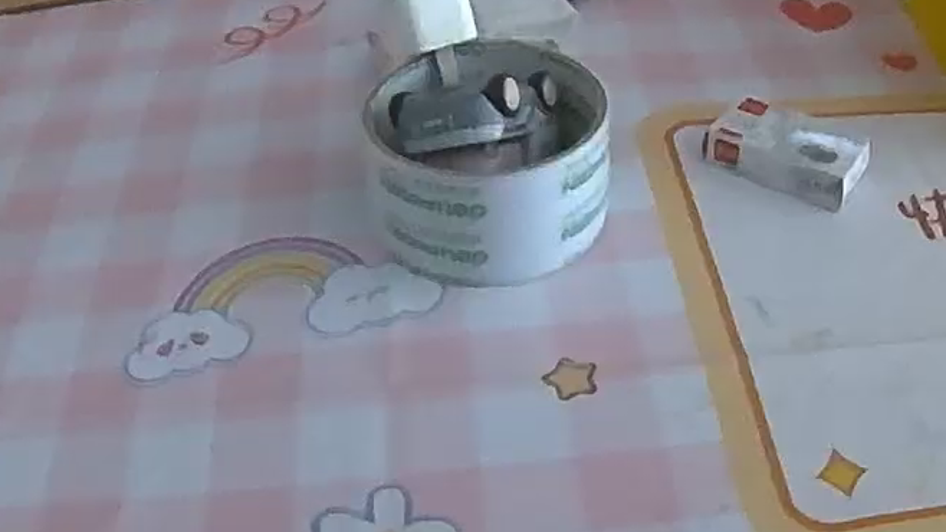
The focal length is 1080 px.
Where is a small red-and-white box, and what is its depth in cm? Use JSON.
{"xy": [787, 154], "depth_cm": 37.9}
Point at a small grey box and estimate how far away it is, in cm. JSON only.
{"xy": [513, 6], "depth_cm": 43.3}
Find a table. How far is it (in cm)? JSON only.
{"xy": [7, 492], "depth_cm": 28.7}
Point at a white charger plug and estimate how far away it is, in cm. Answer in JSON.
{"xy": [439, 6], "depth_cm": 35.7}
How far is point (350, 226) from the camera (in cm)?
37.1
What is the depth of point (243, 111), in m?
0.42
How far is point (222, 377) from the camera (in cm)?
32.1
